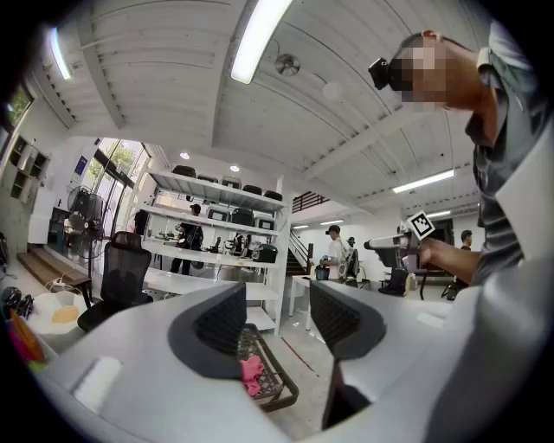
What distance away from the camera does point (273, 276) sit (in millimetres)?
1992

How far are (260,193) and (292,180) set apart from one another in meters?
0.922

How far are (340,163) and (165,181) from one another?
2.875 meters

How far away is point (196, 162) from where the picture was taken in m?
5.775

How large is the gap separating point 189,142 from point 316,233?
20.296 feet

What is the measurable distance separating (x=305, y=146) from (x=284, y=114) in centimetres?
68.5

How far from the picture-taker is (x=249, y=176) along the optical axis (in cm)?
540.2

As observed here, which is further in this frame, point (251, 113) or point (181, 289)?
point (251, 113)

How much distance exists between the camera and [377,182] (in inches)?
102.43

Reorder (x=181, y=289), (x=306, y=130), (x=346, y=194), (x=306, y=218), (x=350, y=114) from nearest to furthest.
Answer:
(x=181, y=289)
(x=350, y=114)
(x=306, y=130)
(x=346, y=194)
(x=306, y=218)

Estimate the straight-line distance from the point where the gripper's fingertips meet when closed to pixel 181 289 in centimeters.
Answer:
164.4

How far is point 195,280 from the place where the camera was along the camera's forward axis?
4.847ft

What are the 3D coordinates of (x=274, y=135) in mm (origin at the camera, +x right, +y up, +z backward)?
(-78, 1326, -1839)

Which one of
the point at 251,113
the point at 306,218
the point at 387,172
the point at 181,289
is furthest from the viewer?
the point at 306,218

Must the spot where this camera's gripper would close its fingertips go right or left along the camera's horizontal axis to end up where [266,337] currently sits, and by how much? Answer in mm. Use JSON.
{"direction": "left", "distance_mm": 188}

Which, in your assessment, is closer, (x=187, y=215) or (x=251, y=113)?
(x=187, y=215)

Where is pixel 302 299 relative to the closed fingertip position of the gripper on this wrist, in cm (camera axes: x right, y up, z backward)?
(55.5, -194.3, -280.4)

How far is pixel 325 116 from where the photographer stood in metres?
1.393

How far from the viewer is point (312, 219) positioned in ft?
18.997

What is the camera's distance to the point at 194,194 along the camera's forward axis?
69.79 inches

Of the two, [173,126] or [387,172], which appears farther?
[387,172]

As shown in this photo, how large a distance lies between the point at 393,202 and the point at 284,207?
13.153ft

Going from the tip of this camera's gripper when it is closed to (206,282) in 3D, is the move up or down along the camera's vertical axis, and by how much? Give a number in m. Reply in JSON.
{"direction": "down", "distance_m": 0.805}

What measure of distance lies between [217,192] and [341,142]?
78.99 inches

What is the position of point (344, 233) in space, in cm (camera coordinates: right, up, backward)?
(273.4, -57.9, -520.6)

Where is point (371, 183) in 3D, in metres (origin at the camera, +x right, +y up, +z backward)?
(2.229, 0.870, -2.724)

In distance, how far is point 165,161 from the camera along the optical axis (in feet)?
17.724
